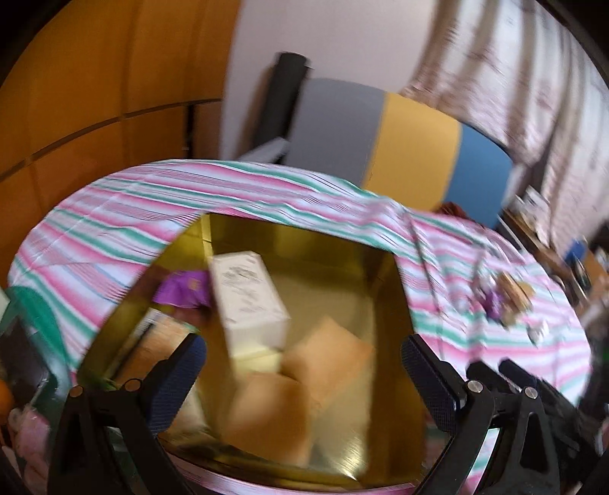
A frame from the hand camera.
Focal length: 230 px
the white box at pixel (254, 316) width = 0.05 m
